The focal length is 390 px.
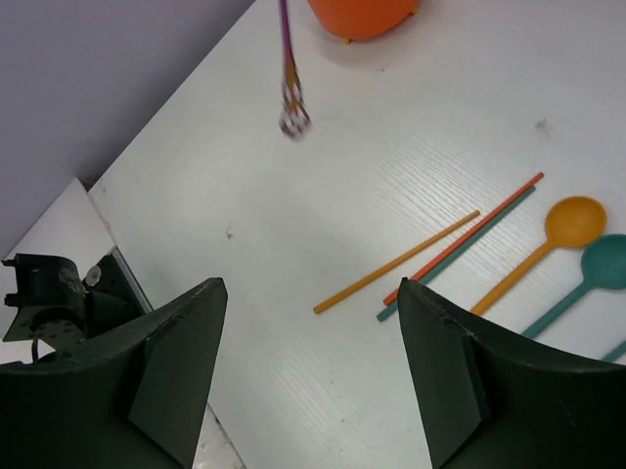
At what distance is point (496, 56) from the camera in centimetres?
40.6

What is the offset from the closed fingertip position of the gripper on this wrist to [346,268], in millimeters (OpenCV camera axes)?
(38, 16, 250)

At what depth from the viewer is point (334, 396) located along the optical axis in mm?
363

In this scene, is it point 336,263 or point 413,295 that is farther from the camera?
point 336,263

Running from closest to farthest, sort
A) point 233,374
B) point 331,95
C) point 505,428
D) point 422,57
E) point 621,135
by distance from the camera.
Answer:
point 505,428 → point 621,135 → point 233,374 → point 422,57 → point 331,95

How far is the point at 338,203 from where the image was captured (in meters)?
0.428

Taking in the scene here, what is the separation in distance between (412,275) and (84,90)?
0.541 meters

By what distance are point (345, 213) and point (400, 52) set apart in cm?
21.1

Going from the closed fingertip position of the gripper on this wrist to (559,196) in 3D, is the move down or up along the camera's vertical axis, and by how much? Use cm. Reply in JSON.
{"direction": "up", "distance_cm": 5.3}

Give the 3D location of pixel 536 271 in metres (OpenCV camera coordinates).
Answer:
(0.194, 0.033, 0.327)

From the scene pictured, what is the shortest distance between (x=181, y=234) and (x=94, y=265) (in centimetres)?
15.5

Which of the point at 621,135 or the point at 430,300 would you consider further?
the point at 621,135

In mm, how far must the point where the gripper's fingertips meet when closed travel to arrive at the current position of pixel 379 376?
240

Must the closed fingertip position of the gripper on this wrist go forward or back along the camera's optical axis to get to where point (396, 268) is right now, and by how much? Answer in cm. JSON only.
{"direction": "forward", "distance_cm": 22.9}

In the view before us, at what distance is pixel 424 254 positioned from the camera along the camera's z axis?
0.371 metres

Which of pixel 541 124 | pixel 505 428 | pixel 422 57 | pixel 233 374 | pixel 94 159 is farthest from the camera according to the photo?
pixel 94 159

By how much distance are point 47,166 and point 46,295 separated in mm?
322

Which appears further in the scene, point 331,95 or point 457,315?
point 331,95

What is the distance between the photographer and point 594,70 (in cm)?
35.9

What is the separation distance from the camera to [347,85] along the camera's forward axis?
47.6 cm

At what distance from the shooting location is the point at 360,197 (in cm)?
41.9

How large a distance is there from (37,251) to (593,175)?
753mm

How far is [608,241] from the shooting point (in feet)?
0.980

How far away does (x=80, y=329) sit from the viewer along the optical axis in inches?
15.94

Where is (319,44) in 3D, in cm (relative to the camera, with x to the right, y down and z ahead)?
(1.3, -25.5, 51.9)

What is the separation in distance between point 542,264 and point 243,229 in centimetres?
31.7

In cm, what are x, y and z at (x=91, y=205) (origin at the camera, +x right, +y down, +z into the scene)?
(-34.5, -4.3, 60.6)
